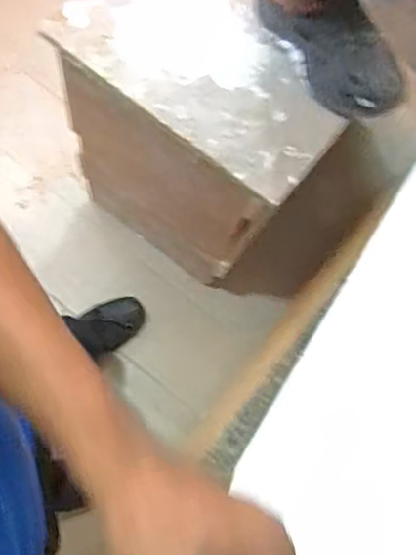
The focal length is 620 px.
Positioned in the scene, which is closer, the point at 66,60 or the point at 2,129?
the point at 66,60

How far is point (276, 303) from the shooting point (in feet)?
4.527

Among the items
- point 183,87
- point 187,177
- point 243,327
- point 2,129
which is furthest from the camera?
point 2,129

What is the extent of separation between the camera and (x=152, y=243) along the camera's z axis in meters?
1.416

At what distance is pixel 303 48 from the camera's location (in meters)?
0.941

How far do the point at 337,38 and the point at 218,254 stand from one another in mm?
456

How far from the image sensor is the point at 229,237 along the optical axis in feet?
3.760

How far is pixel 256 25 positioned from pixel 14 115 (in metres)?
0.815

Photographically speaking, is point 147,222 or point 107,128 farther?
point 147,222

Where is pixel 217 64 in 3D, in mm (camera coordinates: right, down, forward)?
(9, -315, 946)

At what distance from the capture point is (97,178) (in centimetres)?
135.0

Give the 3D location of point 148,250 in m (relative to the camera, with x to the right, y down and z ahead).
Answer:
(-0.140, -0.061, 1.417)

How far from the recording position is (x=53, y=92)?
1.570 meters

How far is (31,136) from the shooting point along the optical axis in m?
1.560

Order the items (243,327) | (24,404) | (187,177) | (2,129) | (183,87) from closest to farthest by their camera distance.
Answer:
(24,404), (183,87), (187,177), (243,327), (2,129)

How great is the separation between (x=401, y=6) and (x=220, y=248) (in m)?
0.499

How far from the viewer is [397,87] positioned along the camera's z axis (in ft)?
2.951

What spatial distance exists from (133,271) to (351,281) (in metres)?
0.961

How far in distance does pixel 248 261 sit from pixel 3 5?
0.929m

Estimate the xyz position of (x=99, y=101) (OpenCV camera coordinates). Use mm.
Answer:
(-179, -283, 999)

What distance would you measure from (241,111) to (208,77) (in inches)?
2.86

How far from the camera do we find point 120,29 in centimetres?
94.7

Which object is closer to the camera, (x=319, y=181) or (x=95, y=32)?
(x=95, y=32)
